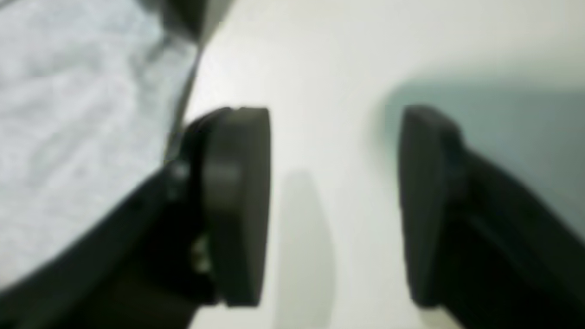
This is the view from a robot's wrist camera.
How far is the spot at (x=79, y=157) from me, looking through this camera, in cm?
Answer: It's 19 centimeters away.
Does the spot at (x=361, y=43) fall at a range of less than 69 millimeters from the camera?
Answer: Nope.
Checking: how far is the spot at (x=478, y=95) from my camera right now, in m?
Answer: Maybe 0.13 meters.
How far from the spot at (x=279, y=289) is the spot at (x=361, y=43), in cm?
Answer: approx 9 centimeters
